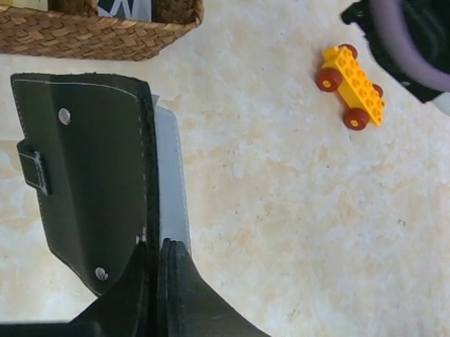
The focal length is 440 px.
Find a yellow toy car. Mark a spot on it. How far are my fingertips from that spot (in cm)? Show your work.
Where the fingertips would meet: at (162, 251), depth ~ 14.9 cm
Yellow toy car: at (341, 76), depth ~ 50.9 cm
Ahead = object depth - fingertip depth = 50.9 - 14.9 = 36.0 cm
Right of the fingertips ~ 21.0 cm
Down from the fingertips ~ -15.8 cm
Distance = sqrt(ahead**2 + right**2 + down**2) = sqrt(36.0**2 + 21.0**2 + (-15.8)**2) = 44.6 cm
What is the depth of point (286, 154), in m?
0.490
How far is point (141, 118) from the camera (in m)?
0.116
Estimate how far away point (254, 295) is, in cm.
45.4
